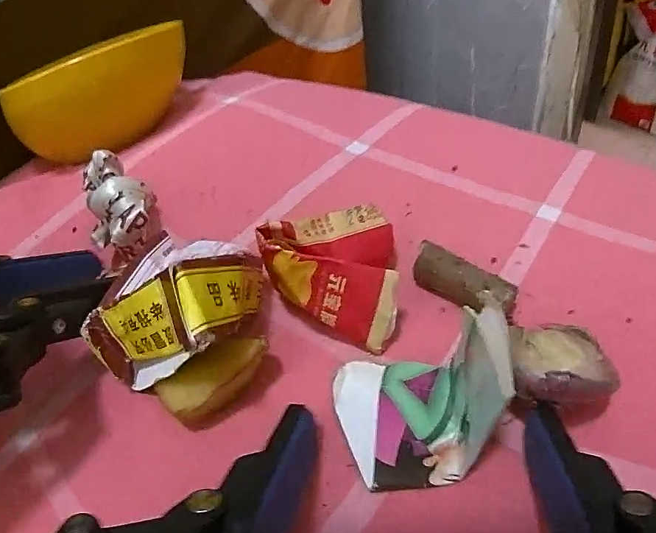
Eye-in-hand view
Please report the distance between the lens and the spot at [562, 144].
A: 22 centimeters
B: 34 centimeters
A

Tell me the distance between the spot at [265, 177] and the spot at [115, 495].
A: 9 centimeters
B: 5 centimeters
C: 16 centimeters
C

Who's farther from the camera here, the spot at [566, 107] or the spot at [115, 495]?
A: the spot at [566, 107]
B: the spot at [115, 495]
A

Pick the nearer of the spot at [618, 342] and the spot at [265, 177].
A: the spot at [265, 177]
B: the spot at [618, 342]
B

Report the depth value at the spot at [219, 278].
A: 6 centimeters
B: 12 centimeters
B

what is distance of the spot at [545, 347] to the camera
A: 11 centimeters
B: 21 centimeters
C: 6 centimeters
A

